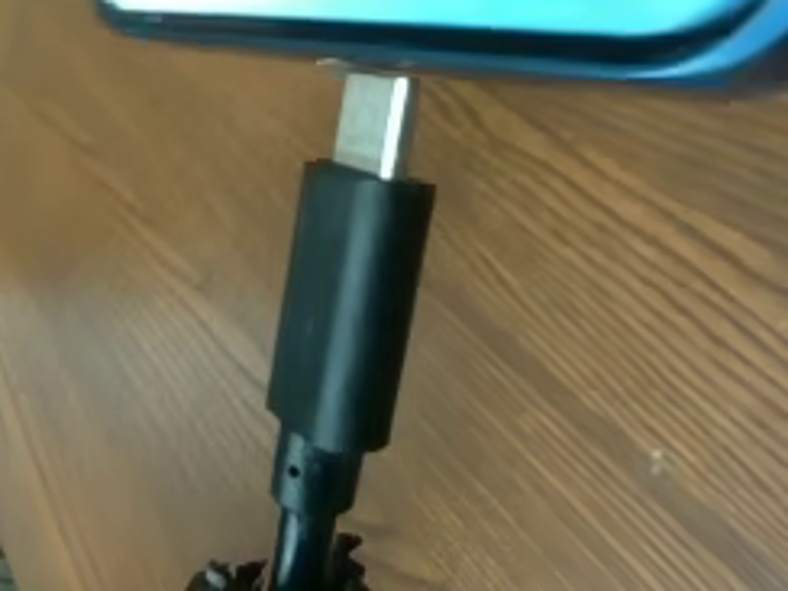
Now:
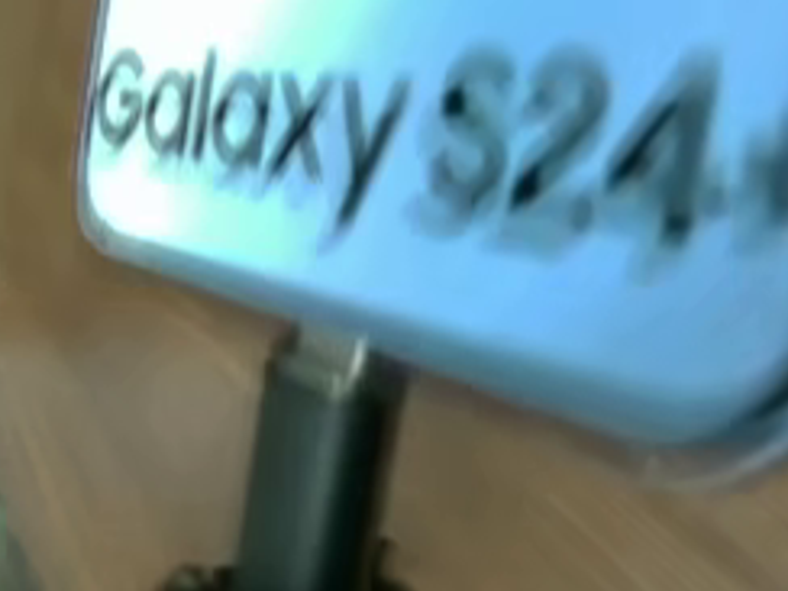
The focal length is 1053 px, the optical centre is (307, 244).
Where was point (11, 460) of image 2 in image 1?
out of view
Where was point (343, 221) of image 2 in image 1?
moved
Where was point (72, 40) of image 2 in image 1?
out of view
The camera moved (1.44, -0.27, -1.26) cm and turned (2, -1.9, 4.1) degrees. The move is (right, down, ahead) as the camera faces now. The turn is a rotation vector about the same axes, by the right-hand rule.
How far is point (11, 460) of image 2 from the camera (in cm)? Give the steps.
Match in image 1: out of view, so can't triangulate
Depth ≈ 78.0 cm
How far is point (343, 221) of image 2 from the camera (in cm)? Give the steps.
Match in image 1: it moved, so can't triangulate
Depth ≈ 6.8 cm
